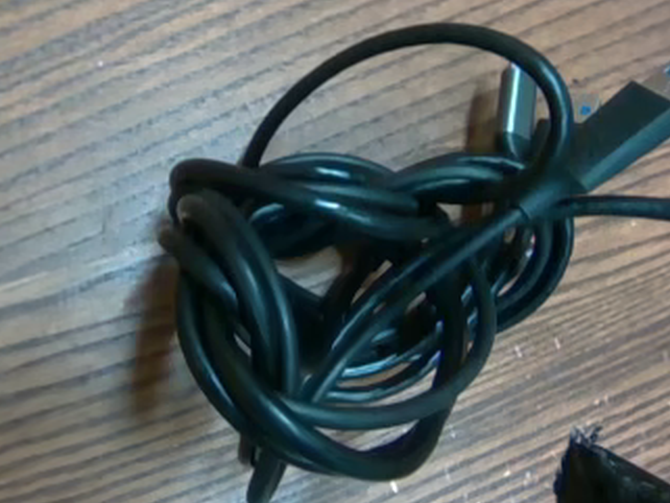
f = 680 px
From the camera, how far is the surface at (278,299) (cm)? 12.1cm
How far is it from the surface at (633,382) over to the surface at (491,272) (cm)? 6.2cm
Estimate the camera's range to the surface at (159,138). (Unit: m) 0.188m
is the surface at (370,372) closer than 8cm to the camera no
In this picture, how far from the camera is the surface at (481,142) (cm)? 21.8cm
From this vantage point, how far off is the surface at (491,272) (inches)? 7.4in
